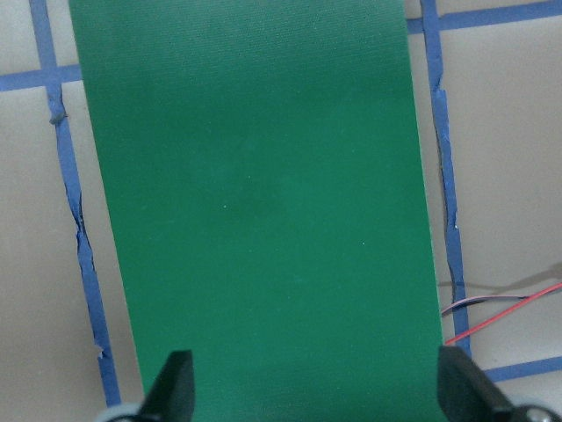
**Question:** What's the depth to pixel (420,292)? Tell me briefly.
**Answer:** Maybe 19.7 centimetres.

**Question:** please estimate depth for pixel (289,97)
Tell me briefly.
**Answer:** Looks like 18.8 centimetres.

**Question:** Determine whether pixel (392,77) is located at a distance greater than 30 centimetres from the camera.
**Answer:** no

